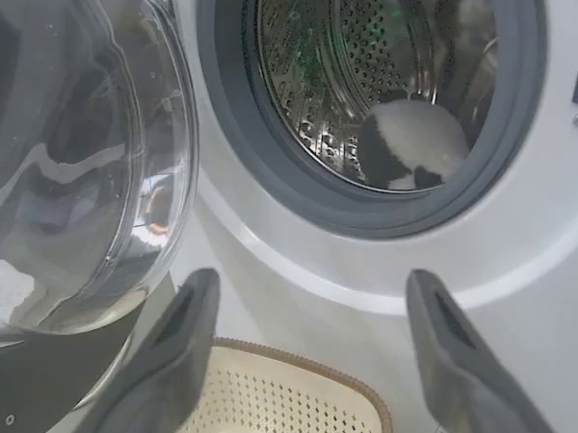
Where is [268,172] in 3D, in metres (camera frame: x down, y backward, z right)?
(-0.049, -0.541, -0.023)

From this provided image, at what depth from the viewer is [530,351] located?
397 mm

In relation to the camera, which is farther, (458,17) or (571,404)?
(458,17)

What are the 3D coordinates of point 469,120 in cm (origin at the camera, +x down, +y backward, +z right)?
(-14.5, -72.3, 27.5)

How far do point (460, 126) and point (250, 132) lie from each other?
31.1cm

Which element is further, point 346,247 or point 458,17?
point 458,17

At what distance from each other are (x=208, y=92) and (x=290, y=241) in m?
0.191

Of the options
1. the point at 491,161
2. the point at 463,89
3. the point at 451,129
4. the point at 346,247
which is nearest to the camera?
the point at 491,161

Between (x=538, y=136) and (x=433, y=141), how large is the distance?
0.290 m

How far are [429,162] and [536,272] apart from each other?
279mm

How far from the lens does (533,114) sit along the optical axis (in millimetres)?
343

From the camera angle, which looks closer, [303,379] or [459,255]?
[459,255]

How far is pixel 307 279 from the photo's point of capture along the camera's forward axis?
1.817 ft

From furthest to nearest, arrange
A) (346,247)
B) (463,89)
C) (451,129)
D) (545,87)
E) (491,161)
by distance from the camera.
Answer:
(463,89), (451,129), (346,247), (491,161), (545,87)

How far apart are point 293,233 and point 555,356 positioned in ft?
0.965

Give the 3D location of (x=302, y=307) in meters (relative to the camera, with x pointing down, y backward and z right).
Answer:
(0.112, -0.570, 0.017)

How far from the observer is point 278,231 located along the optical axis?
565 mm

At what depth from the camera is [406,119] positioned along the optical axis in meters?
0.648

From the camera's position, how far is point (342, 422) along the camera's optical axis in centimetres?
54.9

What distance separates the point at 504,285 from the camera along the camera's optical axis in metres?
0.395

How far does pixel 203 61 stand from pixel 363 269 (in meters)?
0.282

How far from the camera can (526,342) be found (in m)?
0.395

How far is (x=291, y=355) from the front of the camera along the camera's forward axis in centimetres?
56.3
